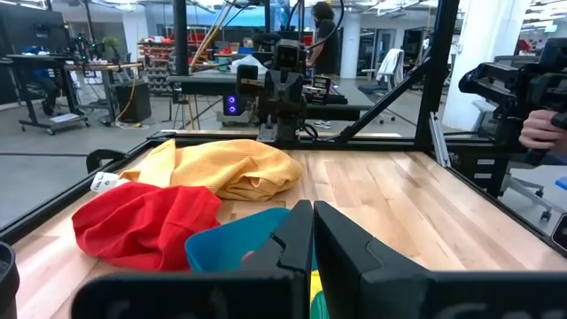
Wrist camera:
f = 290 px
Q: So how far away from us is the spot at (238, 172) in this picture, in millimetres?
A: 618 millimetres.
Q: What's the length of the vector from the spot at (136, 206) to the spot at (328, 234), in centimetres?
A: 39.3 centimetres.
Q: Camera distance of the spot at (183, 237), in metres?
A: 0.376 metres.
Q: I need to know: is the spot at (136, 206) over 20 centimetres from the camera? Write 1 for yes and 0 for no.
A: 1
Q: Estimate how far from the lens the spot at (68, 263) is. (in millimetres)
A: 394 millimetres.
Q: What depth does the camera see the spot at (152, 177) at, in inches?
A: 21.0 inches.
